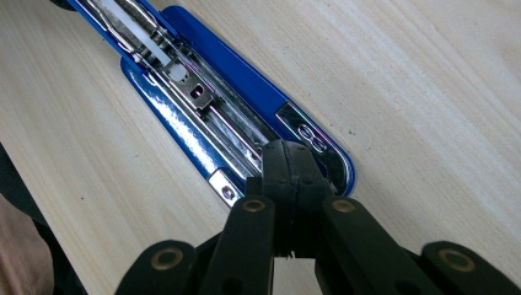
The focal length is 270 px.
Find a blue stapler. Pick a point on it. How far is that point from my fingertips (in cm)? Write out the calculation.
Where the fingertips would meet: at (281, 162), depth ≈ 11.2 cm
Blue stapler: at (221, 108), depth ≈ 13.2 cm
Ahead = object depth − fingertip depth = 13.2 − 11.2 = 2.0 cm
Right of the fingertips ≈ -2.8 cm
Down from the fingertips ≈ -2.5 cm
Straight-line distance = √(ahead² + right² + down²) = √(2.0² + (-2.8)² + (-2.5)²) = 4.3 cm
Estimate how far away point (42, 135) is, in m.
0.159
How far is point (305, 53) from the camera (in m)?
0.135
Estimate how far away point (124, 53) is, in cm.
13.8
